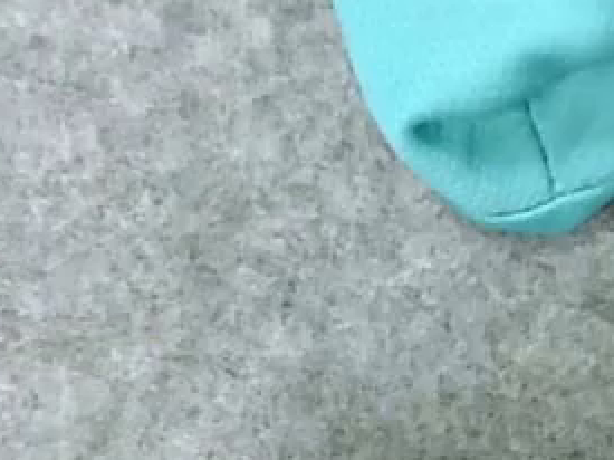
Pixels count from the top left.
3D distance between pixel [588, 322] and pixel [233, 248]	49 millimeters
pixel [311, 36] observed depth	144 millimeters
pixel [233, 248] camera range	140 millimeters
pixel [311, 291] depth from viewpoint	138 millimeters
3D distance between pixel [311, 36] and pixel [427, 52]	24 millimeters
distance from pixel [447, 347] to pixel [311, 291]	20 millimeters
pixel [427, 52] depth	126 millimeters
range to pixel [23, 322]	142 millimeters
